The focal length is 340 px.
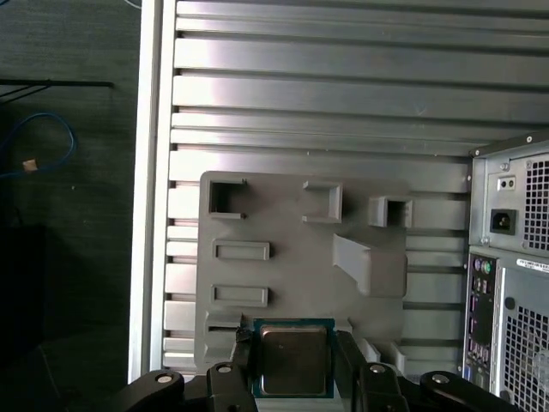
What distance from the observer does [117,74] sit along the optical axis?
3.902 feet

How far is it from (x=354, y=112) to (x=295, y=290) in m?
0.198

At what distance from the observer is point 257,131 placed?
36.0 cm

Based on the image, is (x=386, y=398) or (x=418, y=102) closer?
(x=386, y=398)

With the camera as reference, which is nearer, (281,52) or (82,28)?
(281,52)

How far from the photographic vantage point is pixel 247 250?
1.131ft

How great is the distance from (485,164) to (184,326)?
0.361m

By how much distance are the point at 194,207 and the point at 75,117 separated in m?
1.094

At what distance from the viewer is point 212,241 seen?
0.343 metres

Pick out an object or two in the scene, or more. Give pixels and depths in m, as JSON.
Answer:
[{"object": "cpu", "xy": [293, 363], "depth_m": 0.149}, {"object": "grey fixture plate", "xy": [292, 258], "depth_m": 0.354}]

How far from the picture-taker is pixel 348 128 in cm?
36.2

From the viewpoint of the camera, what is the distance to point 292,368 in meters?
0.149

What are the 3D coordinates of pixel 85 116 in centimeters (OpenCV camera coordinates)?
(-67.4, -33.4, 119.6)

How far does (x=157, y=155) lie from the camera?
1.177 ft

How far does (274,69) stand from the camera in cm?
36.0

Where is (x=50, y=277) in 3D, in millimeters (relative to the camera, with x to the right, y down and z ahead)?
(-794, 238, 1186)

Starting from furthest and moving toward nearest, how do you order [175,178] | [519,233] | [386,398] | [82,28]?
[82,28], [175,178], [519,233], [386,398]

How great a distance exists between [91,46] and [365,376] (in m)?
1.425
